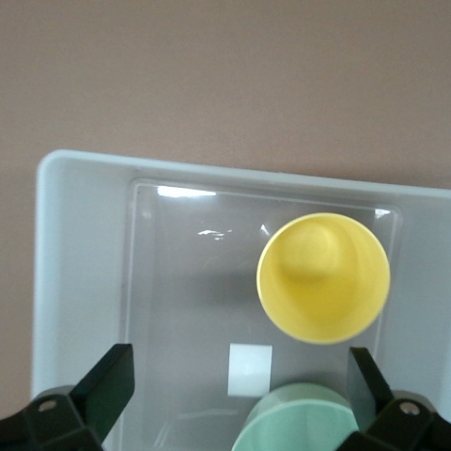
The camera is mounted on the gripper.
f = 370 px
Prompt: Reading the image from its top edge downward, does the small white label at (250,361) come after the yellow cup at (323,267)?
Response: Yes

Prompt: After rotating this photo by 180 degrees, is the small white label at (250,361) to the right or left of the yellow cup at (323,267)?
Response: Right

